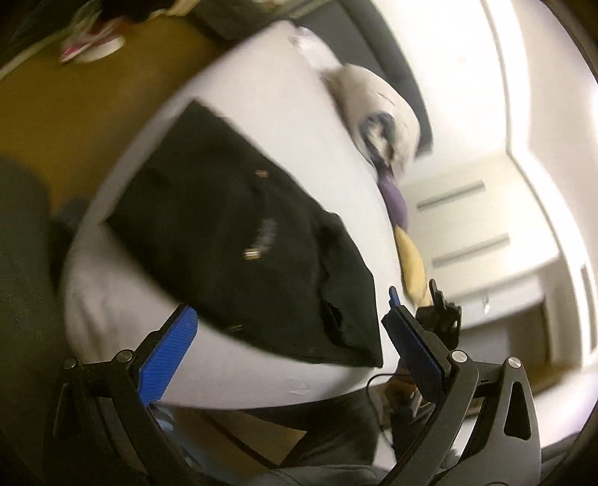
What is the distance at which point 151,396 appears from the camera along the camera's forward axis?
60 mm

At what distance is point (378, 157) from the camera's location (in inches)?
49.93

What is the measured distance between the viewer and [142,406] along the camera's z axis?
44mm

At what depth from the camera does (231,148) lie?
233mm

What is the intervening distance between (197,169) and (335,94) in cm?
127.9

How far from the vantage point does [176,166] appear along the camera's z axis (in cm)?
17.3

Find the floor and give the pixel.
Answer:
(75, 112)

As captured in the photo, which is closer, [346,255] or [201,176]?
[201,176]

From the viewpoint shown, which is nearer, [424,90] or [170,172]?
[170,172]

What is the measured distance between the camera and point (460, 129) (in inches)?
72.07

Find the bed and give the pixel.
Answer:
(262, 97)

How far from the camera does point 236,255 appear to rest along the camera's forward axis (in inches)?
8.18

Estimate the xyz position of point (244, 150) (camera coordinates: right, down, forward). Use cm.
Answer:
(-5.7, -10.9, 25.2)

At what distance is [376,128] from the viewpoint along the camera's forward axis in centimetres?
104.0

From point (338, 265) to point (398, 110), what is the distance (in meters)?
1.173

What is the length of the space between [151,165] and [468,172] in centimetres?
326.7

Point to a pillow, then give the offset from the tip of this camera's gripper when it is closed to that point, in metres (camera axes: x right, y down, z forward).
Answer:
(377,108), offset (0.393, -0.667, 0.781)

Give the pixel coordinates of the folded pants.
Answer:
(239, 239)

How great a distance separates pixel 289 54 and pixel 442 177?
8.513 feet

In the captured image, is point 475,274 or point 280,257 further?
point 475,274

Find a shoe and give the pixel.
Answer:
[93, 45]

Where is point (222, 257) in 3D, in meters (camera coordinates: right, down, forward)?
(-0.060, 0.012, 0.193)
